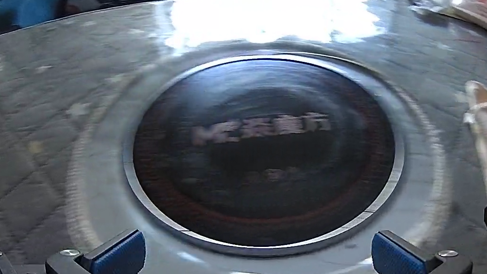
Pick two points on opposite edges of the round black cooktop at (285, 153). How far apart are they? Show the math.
Actual size ≈ 21.6 cm
Edges: (132, 153), (394, 153)
Size in the image = 394 − 132 = 262 px
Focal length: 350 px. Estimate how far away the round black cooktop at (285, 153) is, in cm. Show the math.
Distance = focal length × actual size ÷ size in the image = 350 × 21.6 ÷ 262 = 28.9 cm
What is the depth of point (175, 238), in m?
0.22
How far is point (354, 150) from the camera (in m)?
0.28
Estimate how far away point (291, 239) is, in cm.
21.9
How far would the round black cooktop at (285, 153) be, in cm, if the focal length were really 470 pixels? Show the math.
Distance = focal length × actual size ÷ size in the image = 470 × 21.6 ÷ 262 = 38.7 cm
